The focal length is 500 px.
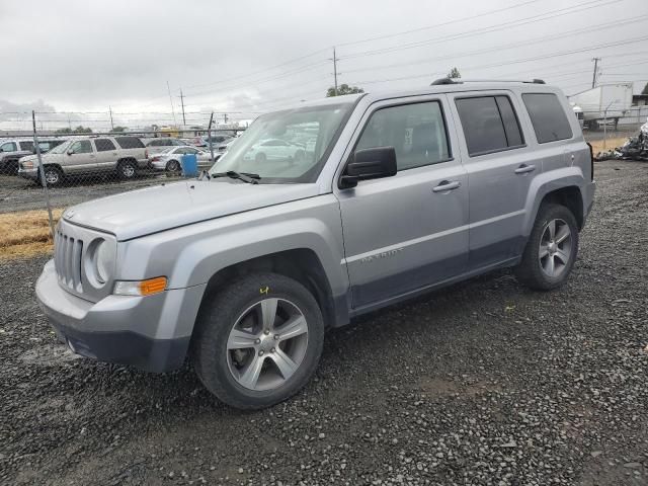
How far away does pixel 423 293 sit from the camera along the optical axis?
150 inches

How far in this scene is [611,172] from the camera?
14.4 m

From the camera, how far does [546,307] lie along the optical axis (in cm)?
440

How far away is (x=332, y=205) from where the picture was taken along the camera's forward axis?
125 inches

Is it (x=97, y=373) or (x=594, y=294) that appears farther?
(x=594, y=294)

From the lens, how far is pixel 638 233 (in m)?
6.87

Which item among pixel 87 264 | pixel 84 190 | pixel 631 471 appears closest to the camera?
pixel 631 471

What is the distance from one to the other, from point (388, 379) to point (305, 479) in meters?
1.07

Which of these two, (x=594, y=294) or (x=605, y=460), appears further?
(x=594, y=294)

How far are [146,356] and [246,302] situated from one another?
0.60 m

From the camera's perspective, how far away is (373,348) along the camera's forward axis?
12.5ft

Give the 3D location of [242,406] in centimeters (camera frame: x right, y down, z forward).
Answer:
(-48, 97, 297)

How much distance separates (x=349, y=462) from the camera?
255 centimetres

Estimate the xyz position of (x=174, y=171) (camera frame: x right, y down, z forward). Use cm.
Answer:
(-641, -306, 2158)

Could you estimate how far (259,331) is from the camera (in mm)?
3010

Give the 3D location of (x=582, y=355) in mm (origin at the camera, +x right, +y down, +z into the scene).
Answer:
(1800, 786, 3498)

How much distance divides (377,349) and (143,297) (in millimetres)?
1873

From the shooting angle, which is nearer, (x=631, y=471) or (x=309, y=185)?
(x=631, y=471)

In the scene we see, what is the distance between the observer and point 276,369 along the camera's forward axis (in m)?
3.12

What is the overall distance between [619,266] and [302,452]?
435 centimetres

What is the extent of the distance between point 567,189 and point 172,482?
4.20 m

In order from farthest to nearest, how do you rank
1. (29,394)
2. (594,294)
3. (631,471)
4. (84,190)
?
1. (84,190)
2. (594,294)
3. (29,394)
4. (631,471)

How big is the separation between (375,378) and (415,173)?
4.82ft
